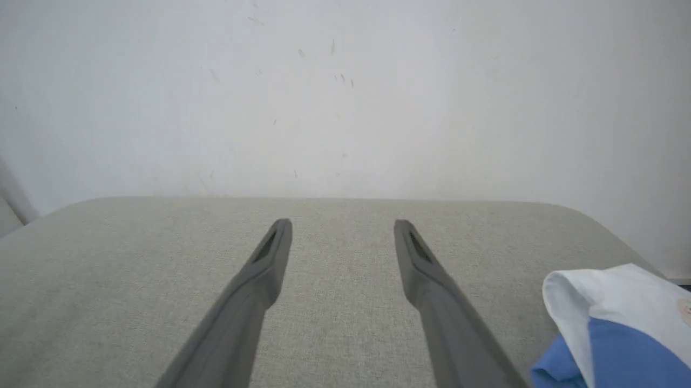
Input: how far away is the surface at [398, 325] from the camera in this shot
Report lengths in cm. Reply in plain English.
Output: From the lens, the surface at [398, 325] is about 25 cm away.
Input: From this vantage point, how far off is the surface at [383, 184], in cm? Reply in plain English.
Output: Seen from the camera, the surface at [383, 184] lies at a depth of 65 cm.
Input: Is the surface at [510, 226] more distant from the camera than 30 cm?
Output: Yes.
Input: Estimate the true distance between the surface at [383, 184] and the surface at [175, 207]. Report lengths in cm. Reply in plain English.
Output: As the crow flies, the surface at [383, 184] to the surface at [175, 207] is 44 cm.
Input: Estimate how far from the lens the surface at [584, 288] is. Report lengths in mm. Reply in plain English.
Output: Looking through the camera, the surface at [584, 288] is about 186 mm away.
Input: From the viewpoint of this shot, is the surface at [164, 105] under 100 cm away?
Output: Yes.
